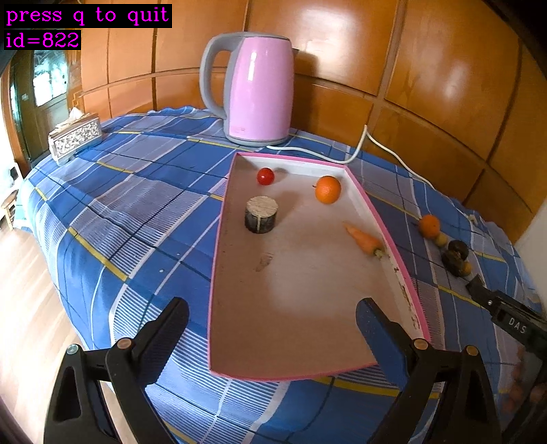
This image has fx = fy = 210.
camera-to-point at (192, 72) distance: 49.4 cm
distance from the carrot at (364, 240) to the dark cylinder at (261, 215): 12.2 cm
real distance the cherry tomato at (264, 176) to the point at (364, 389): 28.0 cm
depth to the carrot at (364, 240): 22.9 cm
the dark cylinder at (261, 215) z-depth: 21.7 cm
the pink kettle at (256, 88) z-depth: 31.7 cm
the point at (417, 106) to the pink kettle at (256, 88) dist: 40.0 cm
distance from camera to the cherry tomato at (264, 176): 28.7 cm
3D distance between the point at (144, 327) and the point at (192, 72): 74.8 cm
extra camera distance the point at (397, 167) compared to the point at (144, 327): 37.1 cm
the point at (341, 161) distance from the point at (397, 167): 18.1 cm
